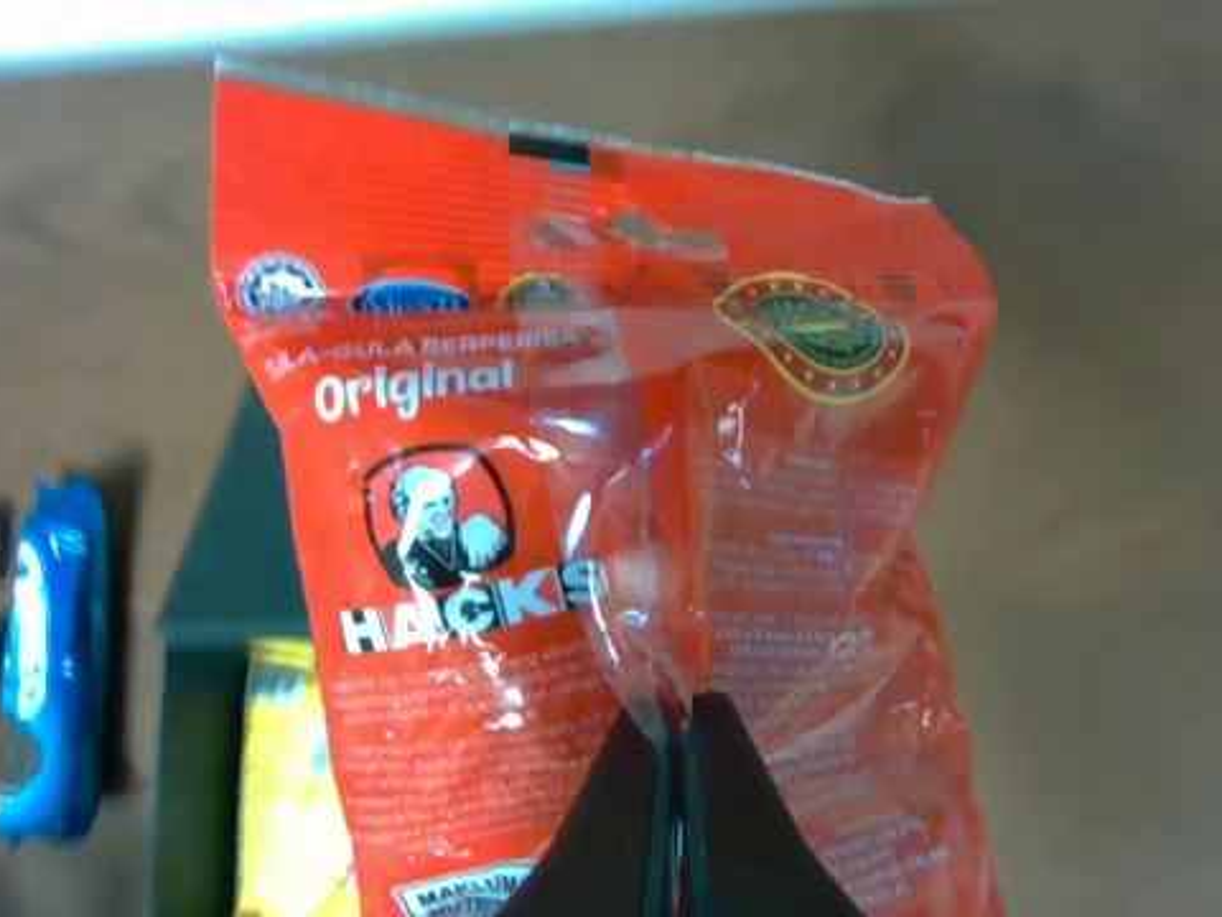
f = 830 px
Q1. From this vantage point, how far off is the red snack packet at (612, 347)?
A) 17.0 centimetres B) 38.0 centimetres C) 25.5 centimetres D) 11.4 centimetres
A1. D) 11.4 centimetres

Q2. What's the z-distance of the blue Oreo packet at (52, 691) from the camera?
A) 41.2 centimetres B) 27.3 centimetres
A2. A) 41.2 centimetres

Q3. The blue Oreo packet at (52, 691) — how long is it?
A) 17.7 centimetres B) 10.7 centimetres
A3. A) 17.7 centimetres

Q4. What is the true 3D distance from the red snack packet at (612, 347) to the blue Oreo packet at (52, 691)?
A) 15.9 centimetres B) 9.5 centimetres C) 26.5 centimetres D) 44.4 centimetres
A4. D) 44.4 centimetres

